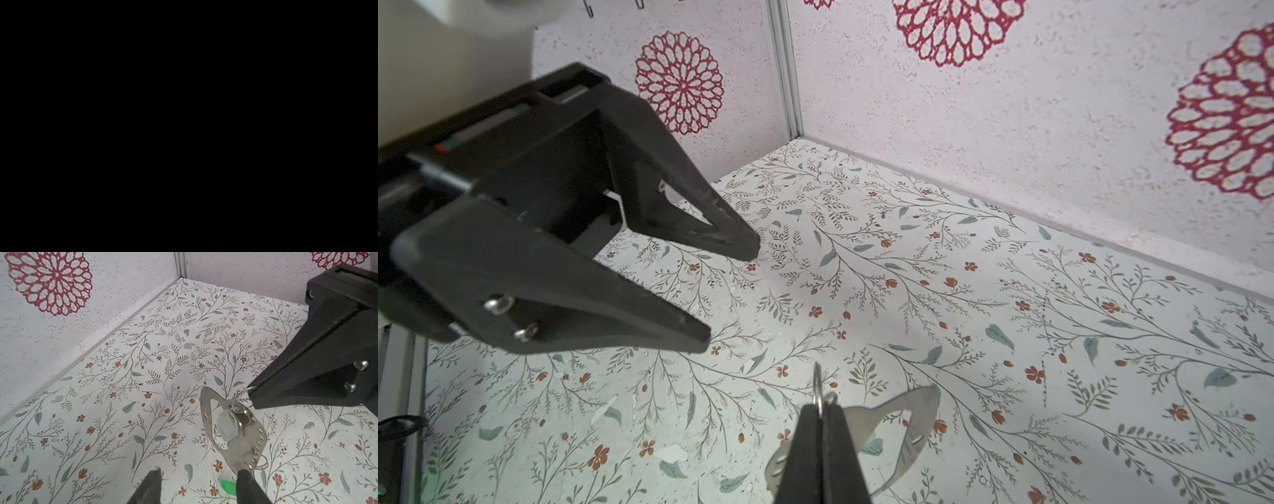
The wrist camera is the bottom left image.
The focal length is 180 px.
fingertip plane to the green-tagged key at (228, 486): 11.6 centimetres
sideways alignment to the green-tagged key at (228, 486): 5.0 centimetres right
